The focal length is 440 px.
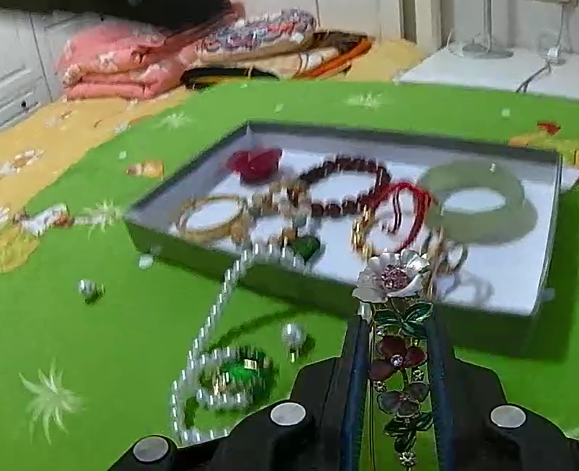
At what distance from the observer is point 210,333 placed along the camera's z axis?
0.836ft

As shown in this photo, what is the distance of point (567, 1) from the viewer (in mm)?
972

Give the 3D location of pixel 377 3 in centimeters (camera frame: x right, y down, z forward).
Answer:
(25.9, -76.3, 130.4)

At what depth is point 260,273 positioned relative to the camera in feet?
0.859

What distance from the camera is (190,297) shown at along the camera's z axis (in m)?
0.286

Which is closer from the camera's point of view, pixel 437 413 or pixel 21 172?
pixel 437 413

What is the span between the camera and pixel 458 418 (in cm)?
7.4

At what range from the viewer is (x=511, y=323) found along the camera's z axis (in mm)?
181

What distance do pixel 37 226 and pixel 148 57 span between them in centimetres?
112.1

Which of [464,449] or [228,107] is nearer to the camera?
[464,449]

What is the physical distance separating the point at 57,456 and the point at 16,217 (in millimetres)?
353

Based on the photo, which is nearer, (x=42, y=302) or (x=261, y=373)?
(x=261, y=373)

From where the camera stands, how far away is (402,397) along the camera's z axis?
0.110 meters

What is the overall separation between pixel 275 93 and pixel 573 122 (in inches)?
15.27

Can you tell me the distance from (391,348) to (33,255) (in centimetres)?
39.0

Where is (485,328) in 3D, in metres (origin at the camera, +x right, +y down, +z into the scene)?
(0.090, 0.045, 0.190)

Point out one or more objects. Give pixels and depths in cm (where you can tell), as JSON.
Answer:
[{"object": "flower brooch", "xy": [398, 316], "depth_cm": 11.7}, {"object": "tray", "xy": [531, 316], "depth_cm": 17.3}, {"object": "jade bangle", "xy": [480, 203]}, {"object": "nightstand", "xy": [509, 70], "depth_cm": 97.1}]

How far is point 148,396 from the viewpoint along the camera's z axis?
0.744 feet
